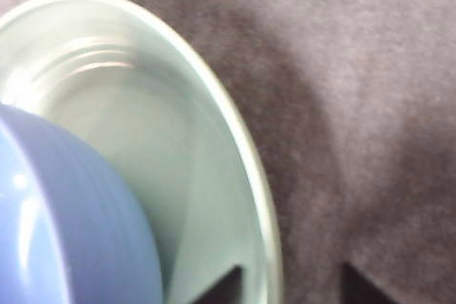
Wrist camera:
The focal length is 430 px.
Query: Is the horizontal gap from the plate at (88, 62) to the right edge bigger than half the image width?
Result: yes
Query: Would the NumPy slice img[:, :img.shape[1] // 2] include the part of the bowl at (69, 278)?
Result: yes
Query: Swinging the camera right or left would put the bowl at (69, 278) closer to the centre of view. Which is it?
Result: left
